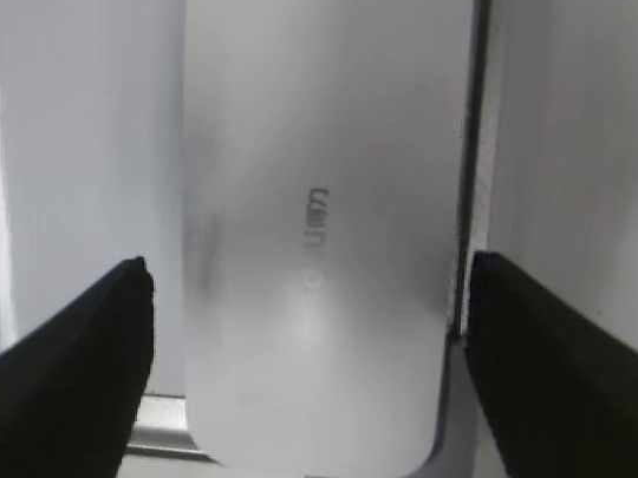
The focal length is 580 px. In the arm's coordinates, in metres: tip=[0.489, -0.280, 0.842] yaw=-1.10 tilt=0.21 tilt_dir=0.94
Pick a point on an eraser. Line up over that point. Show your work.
Eraser: pixel (330, 195)
Going straight down, the gripper lands at: (310, 276)
Error right in the picture ≈ 0.004 m
Error up in the picture ≈ 0.019 m
Picture right, in the arm's axes = (cos(yaw), sin(yaw)) = (cos(-1.10), sin(-1.10)) = (0.454, -0.891)
Picture up, in the arm's axes = (-sin(yaw), cos(yaw)) = (0.891, 0.454)
Move = error right × picture right + error up × picture up = 0.004 × (0.454, -0.891) + 0.019 × (0.891, 0.454) = (0.019, 0.005) m
Goal = tip + move = (0.489, -0.280) + (0.019, 0.005) = (0.508, -0.275) m
Length of the move = √(0.019² + 0.005²) = 0.01965 m
Lined up already (within 0.02 m)? 0.01965 < 0.02, so yes
